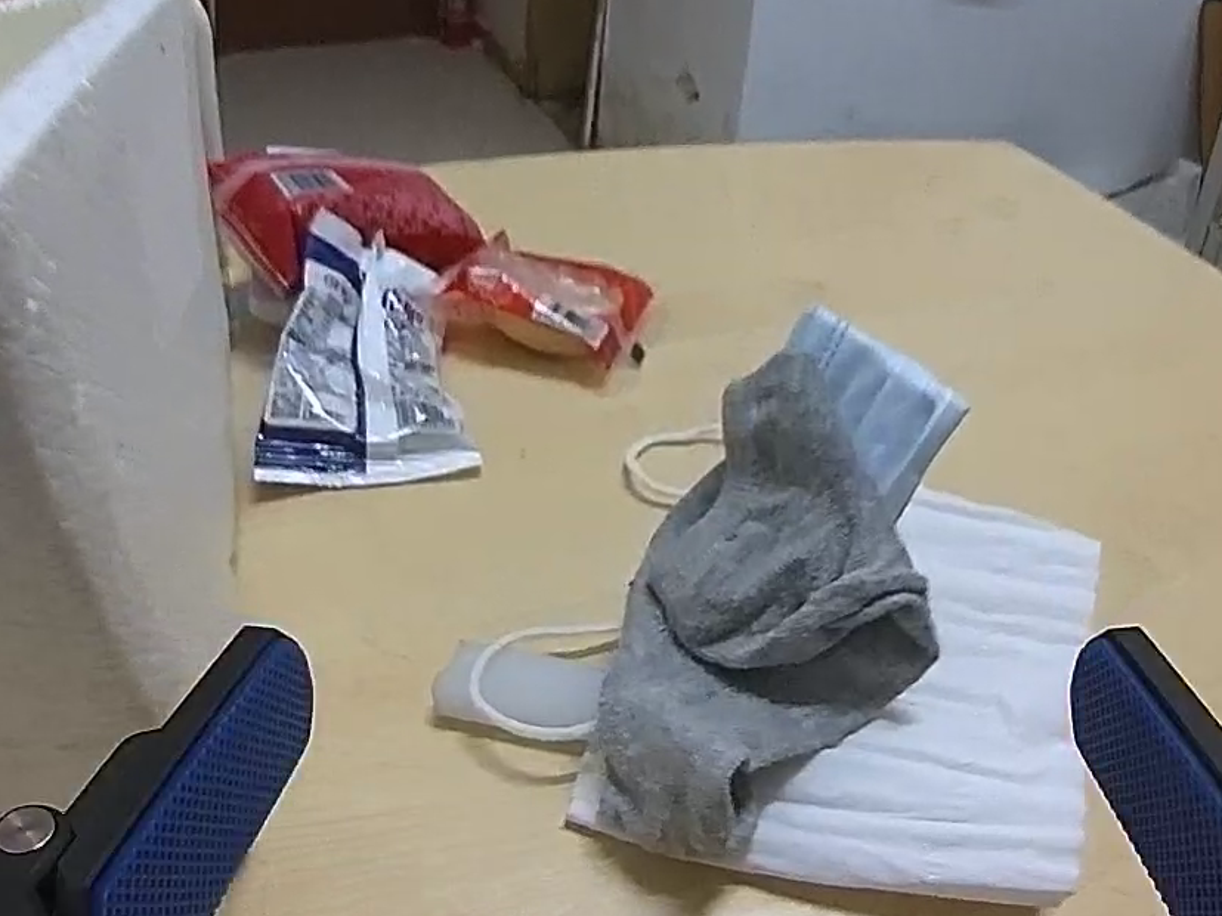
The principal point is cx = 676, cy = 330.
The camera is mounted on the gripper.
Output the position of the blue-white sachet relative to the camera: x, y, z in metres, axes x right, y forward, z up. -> (-0.112, 0.304, -0.003)
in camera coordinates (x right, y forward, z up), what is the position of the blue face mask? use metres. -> (0.048, 0.230, -0.008)
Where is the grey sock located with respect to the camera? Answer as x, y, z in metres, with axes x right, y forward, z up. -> (0.020, 0.210, -0.058)
